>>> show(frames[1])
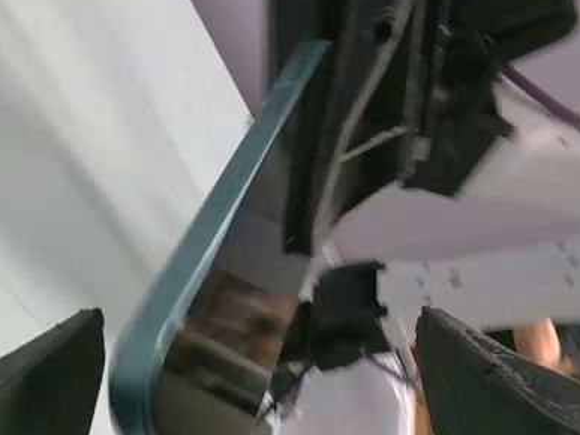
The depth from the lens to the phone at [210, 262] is twelve centimetres.
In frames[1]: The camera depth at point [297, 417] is sixty-five centimetres.
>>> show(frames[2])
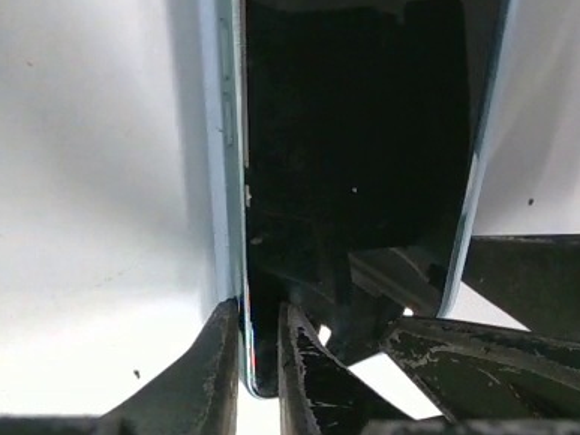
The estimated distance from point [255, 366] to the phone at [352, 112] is seven centimetres.
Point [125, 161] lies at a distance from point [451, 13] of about eight centimetres.
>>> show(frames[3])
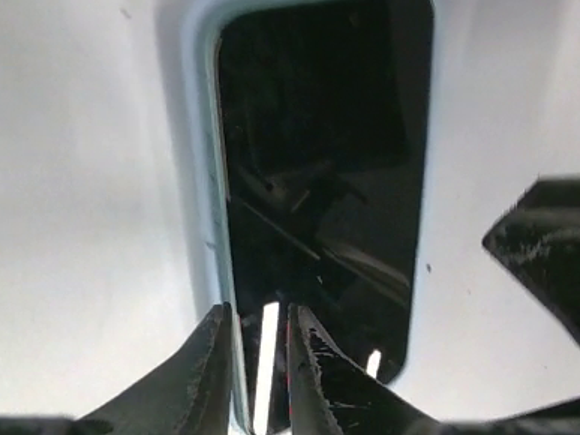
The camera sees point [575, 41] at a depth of twenty-one centimetres.
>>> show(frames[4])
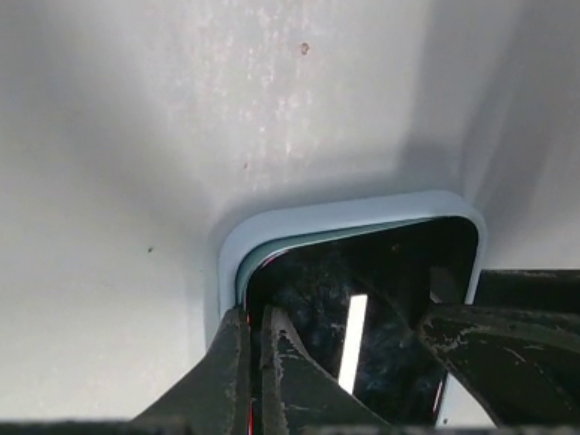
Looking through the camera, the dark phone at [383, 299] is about sixteen centimetres away.
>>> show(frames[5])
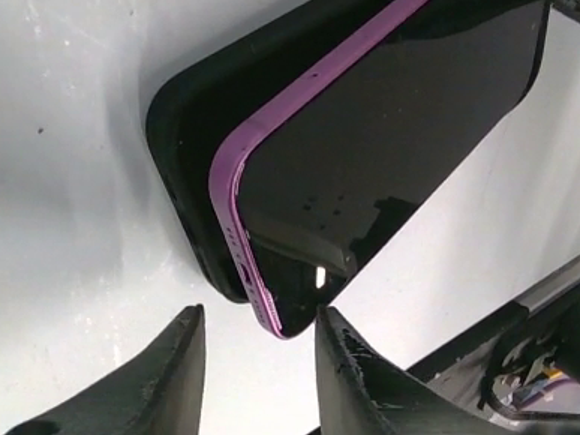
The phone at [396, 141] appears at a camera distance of seventeen centimetres.
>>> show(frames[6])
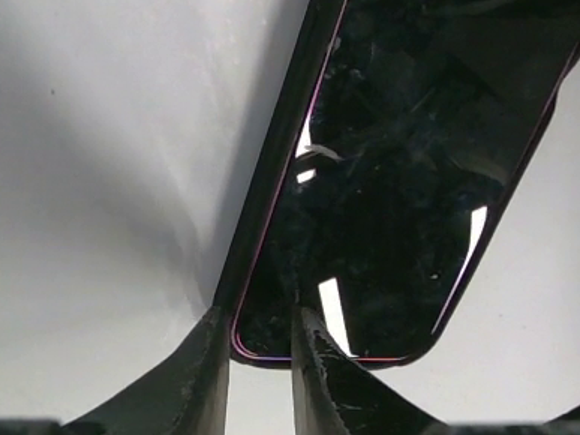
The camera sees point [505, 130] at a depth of sixteen centimetres.
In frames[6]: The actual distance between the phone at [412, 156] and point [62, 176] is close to nine centimetres.
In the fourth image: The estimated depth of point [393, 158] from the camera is fifteen centimetres.
